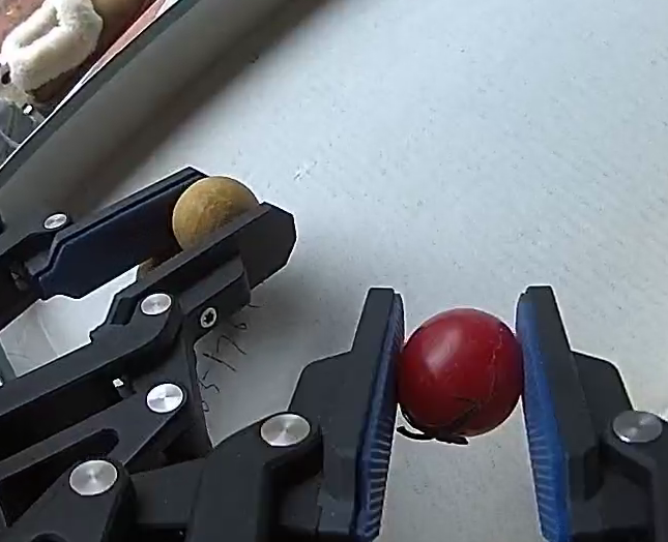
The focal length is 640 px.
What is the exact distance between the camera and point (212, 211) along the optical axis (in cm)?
16.4

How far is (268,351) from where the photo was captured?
0.189 m

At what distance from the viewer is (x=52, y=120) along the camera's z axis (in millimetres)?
212

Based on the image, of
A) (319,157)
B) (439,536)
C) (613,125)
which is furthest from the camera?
(319,157)

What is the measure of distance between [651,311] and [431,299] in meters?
0.062

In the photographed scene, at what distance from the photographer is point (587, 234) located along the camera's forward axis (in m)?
0.173

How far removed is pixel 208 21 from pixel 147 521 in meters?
0.198

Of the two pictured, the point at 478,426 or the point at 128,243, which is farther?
the point at 128,243

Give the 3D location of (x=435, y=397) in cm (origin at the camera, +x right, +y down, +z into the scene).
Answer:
(1.6, 2.2, 10.6)

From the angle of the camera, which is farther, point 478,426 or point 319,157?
point 319,157

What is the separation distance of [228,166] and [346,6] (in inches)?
3.10

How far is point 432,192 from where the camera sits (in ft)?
0.632

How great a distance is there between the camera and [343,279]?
0.625ft

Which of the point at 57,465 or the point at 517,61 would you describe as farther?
the point at 517,61

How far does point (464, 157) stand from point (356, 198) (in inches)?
1.42

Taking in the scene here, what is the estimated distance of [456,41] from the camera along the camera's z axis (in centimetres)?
21.1

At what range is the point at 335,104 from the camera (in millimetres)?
215

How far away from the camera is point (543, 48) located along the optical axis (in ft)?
0.656

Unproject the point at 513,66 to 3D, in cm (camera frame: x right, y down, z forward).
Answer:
(6.0, -6.8, 20.0)

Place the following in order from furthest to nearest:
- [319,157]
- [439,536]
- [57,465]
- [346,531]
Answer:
[319,157], [439,536], [57,465], [346,531]

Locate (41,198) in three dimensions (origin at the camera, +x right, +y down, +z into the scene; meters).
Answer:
(-0.114, -0.023, 0.228)

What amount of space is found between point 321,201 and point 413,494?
3.71 inches

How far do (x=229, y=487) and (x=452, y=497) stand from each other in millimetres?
100
